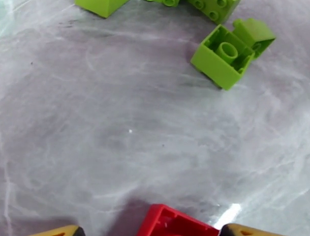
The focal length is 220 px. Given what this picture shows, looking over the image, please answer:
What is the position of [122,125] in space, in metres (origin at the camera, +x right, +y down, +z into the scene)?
(-0.018, 0.004, 0.115)

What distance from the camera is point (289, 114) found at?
0.15 m

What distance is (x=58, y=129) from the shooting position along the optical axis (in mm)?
106

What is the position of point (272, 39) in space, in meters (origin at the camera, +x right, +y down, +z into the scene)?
(0.089, -0.061, 0.135)

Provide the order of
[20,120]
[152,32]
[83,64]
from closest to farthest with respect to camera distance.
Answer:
[20,120]
[83,64]
[152,32]

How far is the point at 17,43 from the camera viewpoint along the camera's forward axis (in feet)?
0.39

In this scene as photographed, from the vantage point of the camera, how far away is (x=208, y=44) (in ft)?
0.42

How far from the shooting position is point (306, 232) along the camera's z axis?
0.381 feet

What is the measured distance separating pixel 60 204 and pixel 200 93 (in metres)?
0.11

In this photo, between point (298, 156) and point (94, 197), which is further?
point (298, 156)

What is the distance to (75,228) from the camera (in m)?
0.08

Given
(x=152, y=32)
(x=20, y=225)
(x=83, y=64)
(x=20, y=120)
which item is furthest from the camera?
(x=152, y=32)

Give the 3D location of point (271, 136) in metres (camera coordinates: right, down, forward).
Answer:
(0.085, 0.013, 0.137)

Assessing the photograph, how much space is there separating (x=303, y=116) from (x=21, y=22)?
0.25 m

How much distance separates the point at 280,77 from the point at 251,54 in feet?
0.19

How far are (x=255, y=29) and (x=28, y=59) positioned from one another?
157 millimetres

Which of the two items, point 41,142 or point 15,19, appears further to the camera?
point 15,19

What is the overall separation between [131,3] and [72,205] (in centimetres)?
15.0

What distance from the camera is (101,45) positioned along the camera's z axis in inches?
5.18

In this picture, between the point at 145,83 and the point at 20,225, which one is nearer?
the point at 20,225

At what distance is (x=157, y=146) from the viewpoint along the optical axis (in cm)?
11.6

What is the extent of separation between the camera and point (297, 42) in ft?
0.66

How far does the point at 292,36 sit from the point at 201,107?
7.22 inches
